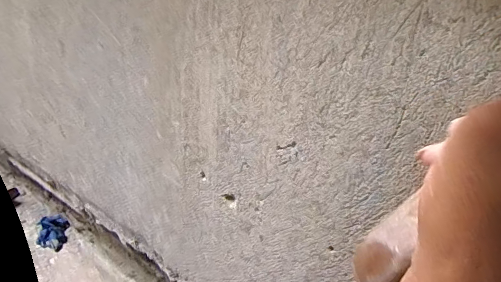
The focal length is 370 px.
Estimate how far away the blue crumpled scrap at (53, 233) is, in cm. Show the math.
Opposite edges: (55, 214), (55, 252)
Actual size ≈ 10.2 cm
Size in pixels = 252 − 214 = 38 px
Distance from the camera = focal length × actual size / size in pixels = 370 × 10.2 / 38 = 99.3 cm
